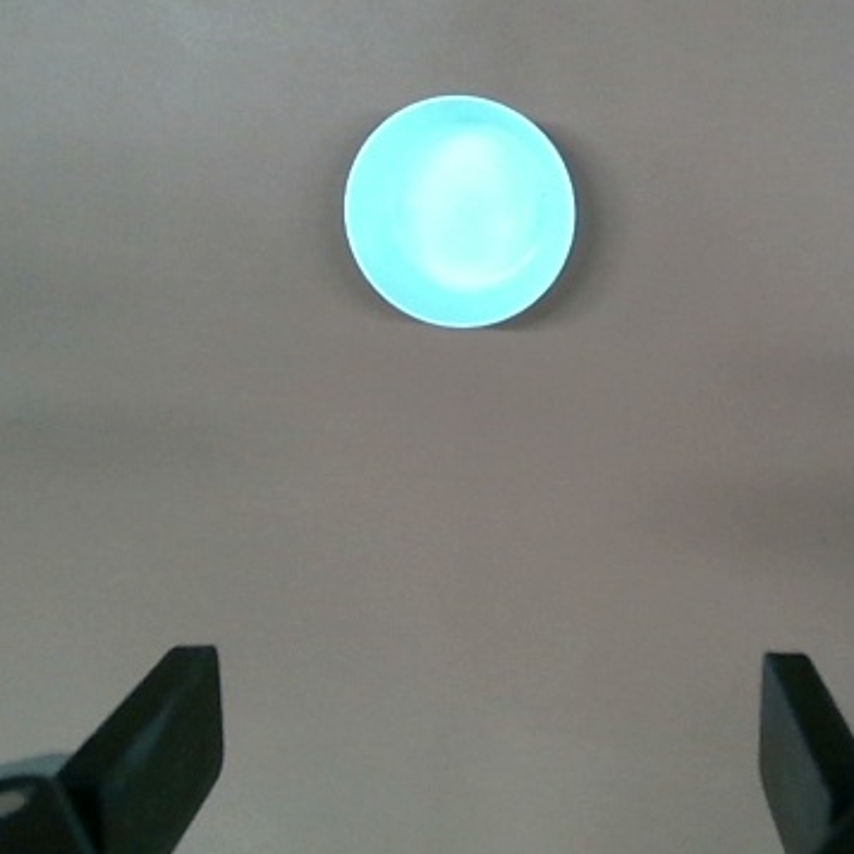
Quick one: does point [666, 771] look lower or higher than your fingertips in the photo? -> Point [666, 771] is lower in the photo.
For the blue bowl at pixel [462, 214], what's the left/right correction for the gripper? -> Best guess: 1.6 inches to the left.
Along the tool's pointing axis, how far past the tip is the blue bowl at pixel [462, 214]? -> It's 14.4 inches.
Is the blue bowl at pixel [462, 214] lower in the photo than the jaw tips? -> No.
